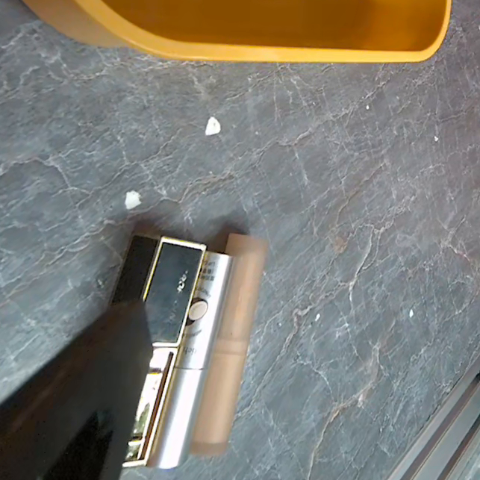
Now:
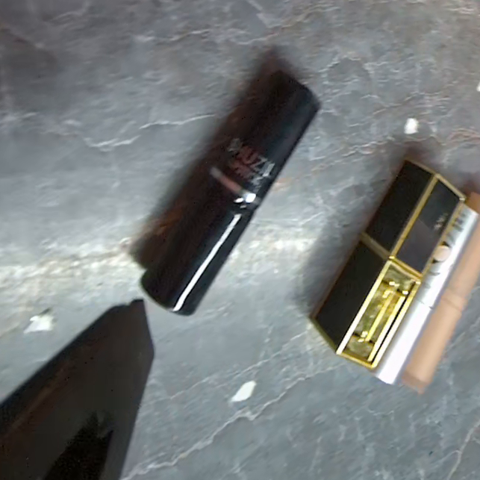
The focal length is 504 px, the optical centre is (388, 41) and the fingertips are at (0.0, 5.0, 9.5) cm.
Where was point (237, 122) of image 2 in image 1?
out of view
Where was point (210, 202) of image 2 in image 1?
out of view
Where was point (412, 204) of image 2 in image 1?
[142, 281]
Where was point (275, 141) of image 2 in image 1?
out of view
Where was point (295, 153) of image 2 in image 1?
out of view
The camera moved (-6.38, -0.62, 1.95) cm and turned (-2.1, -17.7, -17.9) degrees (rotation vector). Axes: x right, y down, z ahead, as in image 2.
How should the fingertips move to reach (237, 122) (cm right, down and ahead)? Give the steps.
In image 1: out of view, so can't triangulate
Depth ≈ 17.9 cm
Right of the camera ≈ -5.3 cm
Down from the camera ≈ 2.7 cm
From the fingertips = (right, down, depth) - fingertips = (-5.3, 2.7, 17.9) - (0.0, 5.0, 9.5) = (-5.3, -2.3, 8.4) cm
Would closing now pinch that exact spot? no
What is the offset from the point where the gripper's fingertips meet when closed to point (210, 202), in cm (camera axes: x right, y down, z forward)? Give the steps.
In image 1: out of view, so can't triangulate
Depth ≈ 16.1 cm
Right of the camera ≈ -5.7 cm
Down from the camera ≈ 4.8 cm
From the fingertips = (right, down, depth) - fingertips = (-5.7, 4.8, 16.1) - (0.0, 5.0, 9.5) = (-5.7, -0.2, 6.6) cm
Would closing now pinch that exact spot? no
